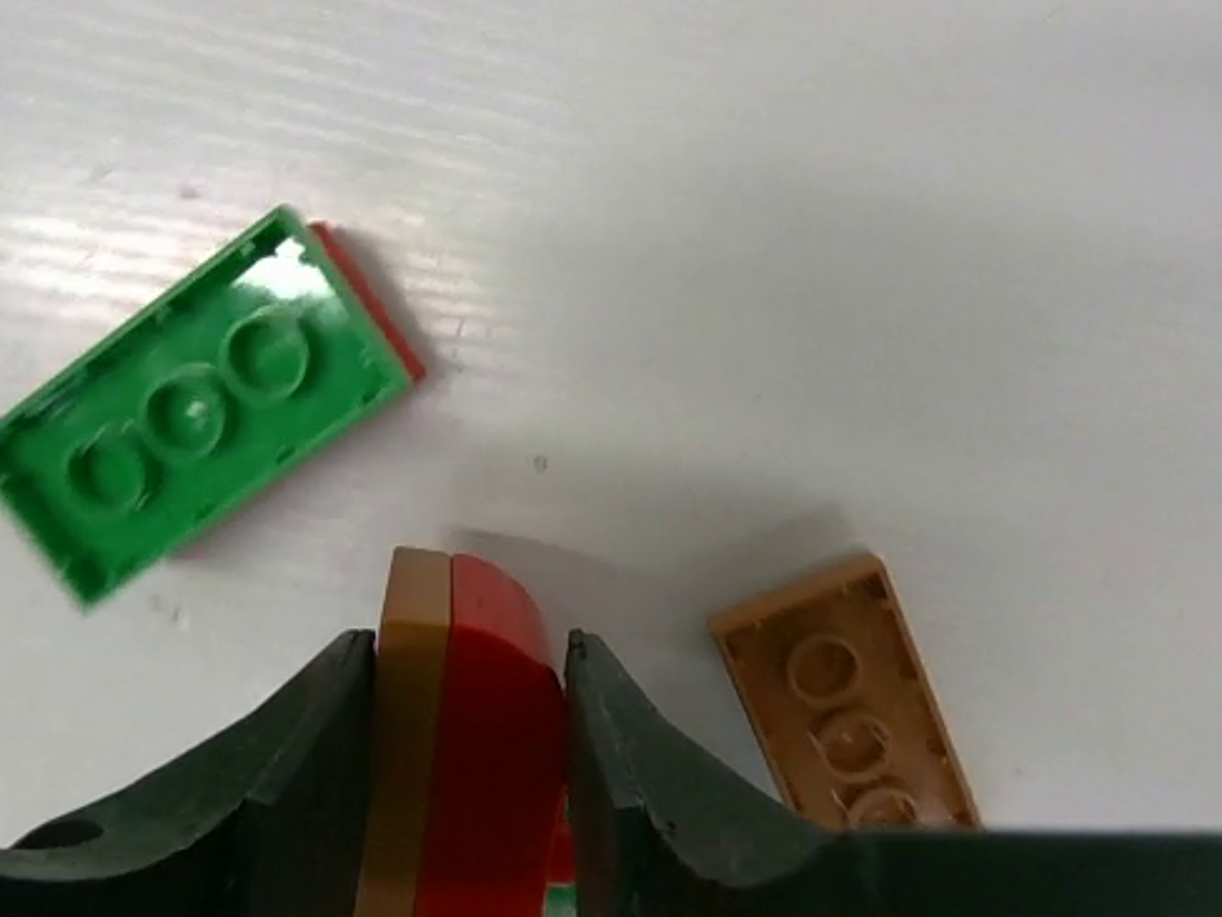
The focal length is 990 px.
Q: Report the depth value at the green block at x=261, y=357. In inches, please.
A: 6 in
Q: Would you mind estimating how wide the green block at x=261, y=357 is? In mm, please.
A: 32 mm
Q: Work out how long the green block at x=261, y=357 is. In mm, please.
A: 65 mm
